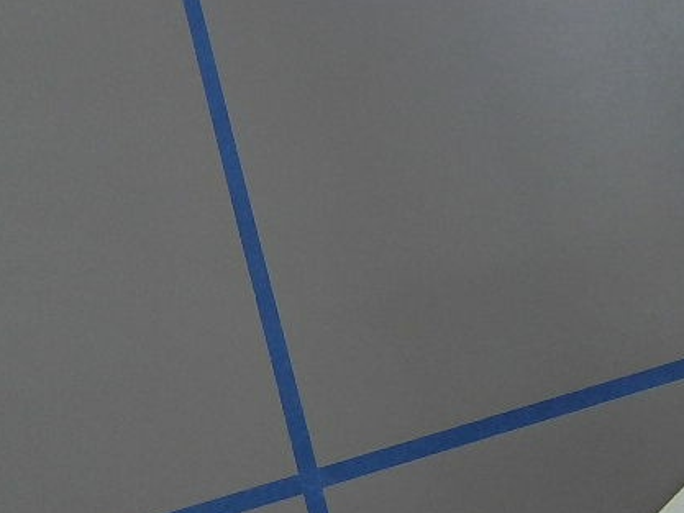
In the real scene, the spot at pixel (36,351) and the spot at pixel (71,394) are separated by 3 centimetres, point to point.
From the look of it, the spot at pixel (409,245) is 43 centimetres from the camera.
Between the spot at pixel (340,207) and the spot at pixel (72,10), the distance is 21 centimetres.
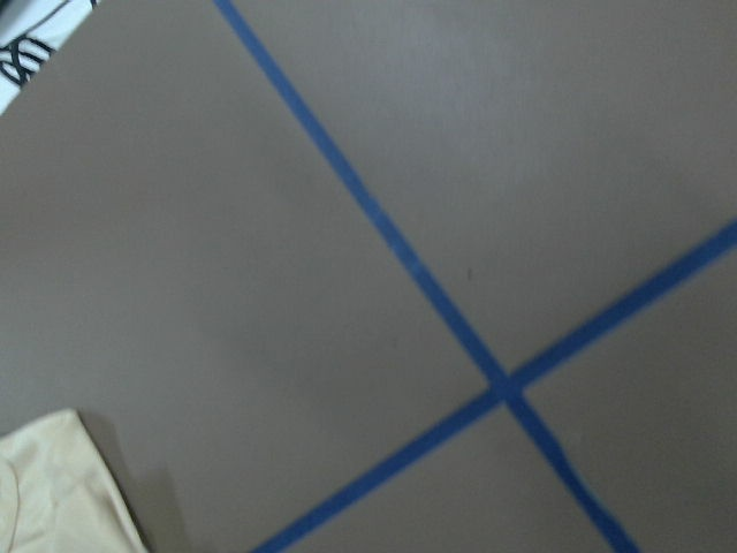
In the real scene, the spot at pixel (20,386) and the spot at pixel (601,38) are separated by 44 centimetres, point to point.
From the look of it, the spot at pixel (289,387) is 30 centimetres from the camera.
Between the spot at pixel (392,97) and the spot at pixel (289,387), the distance is 17 centimetres.
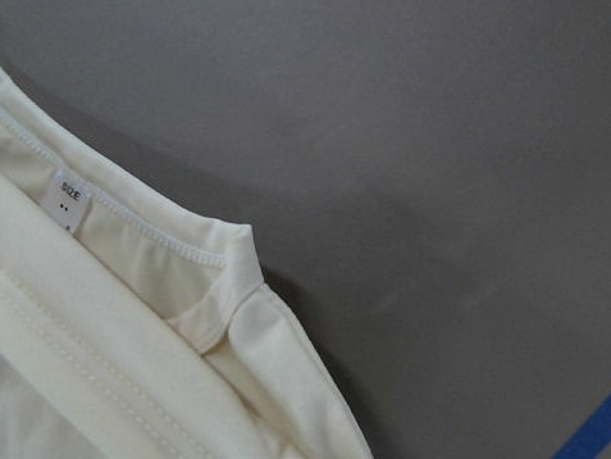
In the real scene, the spot at pixel (214,37) and the spot at pixel (465,362) are separated by 15 centimetres, point to point.
From the look of it, the spot at pixel (415,430) is 21 centimetres from the camera.
Between the spot at pixel (0,435) and the spot at pixel (579,366), the distance is 21 centimetres.
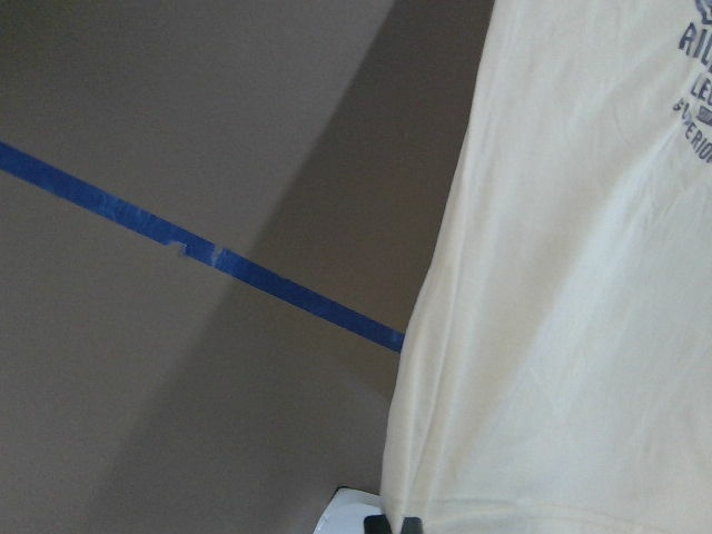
In the real scene, the spot at pixel (92,129) and the spot at pixel (122,56) are separated by 3 centimetres, point to point.
From the look of it, the spot at pixel (327,116) is 24 centimetres from the camera.
Between the spot at pixel (79,120) and the spot at pixel (294,60), the distance is 9 centimetres.
